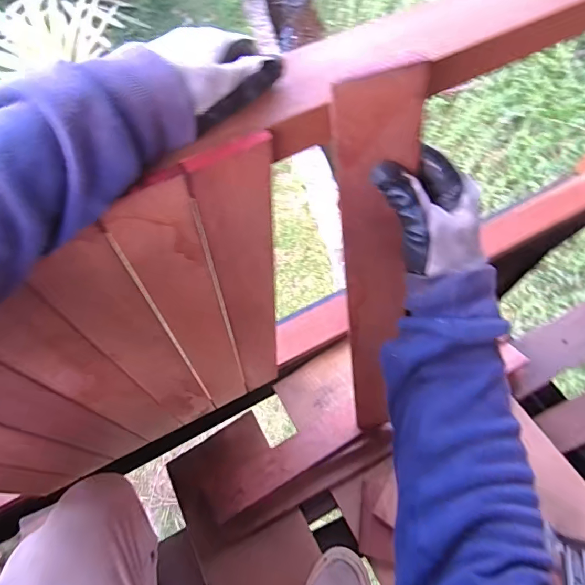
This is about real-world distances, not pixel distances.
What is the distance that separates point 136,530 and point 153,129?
1.704ft

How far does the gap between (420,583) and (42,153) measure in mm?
379

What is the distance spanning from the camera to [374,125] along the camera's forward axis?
31.0 cm

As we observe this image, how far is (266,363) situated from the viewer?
2.459 ft

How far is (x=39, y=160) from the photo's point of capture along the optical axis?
0.20m

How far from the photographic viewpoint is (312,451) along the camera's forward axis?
0.77 meters

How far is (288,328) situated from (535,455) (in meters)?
0.49

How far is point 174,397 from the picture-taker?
0.65 metres

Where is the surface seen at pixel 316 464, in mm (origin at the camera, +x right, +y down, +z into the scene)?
(32, 290, 763)

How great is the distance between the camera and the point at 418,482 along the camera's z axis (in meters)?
0.36

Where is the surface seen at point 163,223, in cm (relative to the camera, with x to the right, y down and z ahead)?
(-10.0, -5.4, 30.5)

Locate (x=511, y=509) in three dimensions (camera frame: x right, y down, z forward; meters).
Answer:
(0.153, 0.152, 0.339)

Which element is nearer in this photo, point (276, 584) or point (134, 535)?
point (134, 535)

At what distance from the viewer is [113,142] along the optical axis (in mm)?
221

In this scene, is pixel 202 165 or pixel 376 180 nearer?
pixel 202 165

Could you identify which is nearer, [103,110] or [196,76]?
[103,110]

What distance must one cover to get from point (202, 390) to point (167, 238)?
42.9cm

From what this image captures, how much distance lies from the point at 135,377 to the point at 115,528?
0.607ft

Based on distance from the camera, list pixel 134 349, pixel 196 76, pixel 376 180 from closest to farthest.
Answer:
pixel 196 76 → pixel 376 180 → pixel 134 349

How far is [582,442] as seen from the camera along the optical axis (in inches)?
35.69

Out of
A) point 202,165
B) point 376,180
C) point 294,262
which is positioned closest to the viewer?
point 202,165

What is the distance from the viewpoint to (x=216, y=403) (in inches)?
31.56

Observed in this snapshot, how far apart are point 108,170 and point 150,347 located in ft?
0.94
